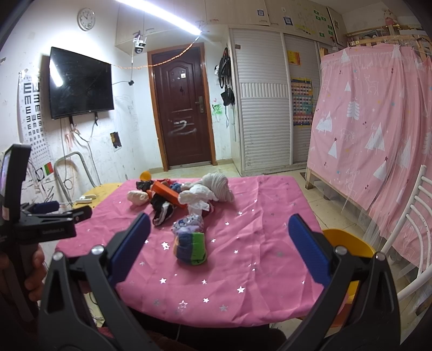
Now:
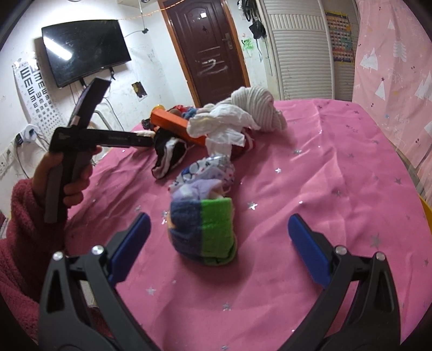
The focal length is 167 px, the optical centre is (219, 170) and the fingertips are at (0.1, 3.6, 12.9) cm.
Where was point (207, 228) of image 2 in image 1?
[195, 244]
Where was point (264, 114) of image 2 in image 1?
[221, 192]
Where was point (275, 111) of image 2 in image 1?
[228, 190]
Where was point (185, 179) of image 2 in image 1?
[180, 225]
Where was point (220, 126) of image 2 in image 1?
[196, 199]
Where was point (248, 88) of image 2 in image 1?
[213, 175]
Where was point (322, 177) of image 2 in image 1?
[251, 226]
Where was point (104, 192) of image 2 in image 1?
[112, 230]
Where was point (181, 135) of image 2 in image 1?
[171, 201]
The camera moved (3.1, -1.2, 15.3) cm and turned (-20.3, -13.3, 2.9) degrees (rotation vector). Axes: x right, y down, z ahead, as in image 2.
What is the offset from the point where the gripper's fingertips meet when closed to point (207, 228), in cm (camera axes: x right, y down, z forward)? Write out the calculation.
Match in image 1: (195, 244)
Lens distortion: too large to triangulate
Depth ≈ 9.7 cm
Right of the camera ≈ -0.7 cm
Down from the camera ≈ 3.6 cm
Offset = (right, down, depth) - fingertips = (-0.7, 3.6, 9.7) - (0.1, 3.6, 12.9) = (-0.8, 0.0, -3.2) cm
Is that point where the fingertips would close? maybe
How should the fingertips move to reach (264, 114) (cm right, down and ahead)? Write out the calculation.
Match in image 1: (221, 192)
Lens distortion: too large to triangulate
Depth ≈ 19.9 cm
Right of the camera ≈ 5.8 cm
Down from the camera ≈ -7.1 cm
Offset = (right, down, depth) - fingertips = (5.8, -7.1, 19.9) - (0.1, 3.6, 12.9) = (5.7, -10.7, 7.0) cm
Is that point where the fingertips would close? no
